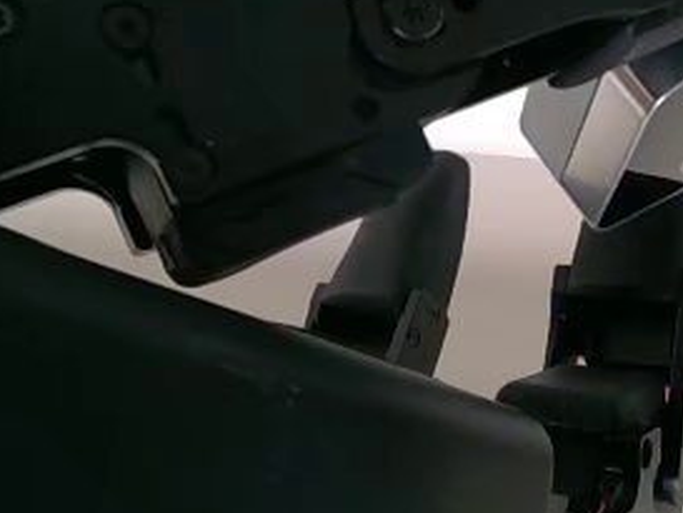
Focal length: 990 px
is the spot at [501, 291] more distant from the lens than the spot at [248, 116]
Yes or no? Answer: Yes
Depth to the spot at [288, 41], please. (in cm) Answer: 8.3 cm
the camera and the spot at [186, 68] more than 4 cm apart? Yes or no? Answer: Yes
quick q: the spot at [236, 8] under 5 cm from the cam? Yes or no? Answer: No
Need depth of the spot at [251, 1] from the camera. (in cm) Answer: 8.2 cm
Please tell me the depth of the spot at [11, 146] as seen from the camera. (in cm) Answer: 7.7 cm
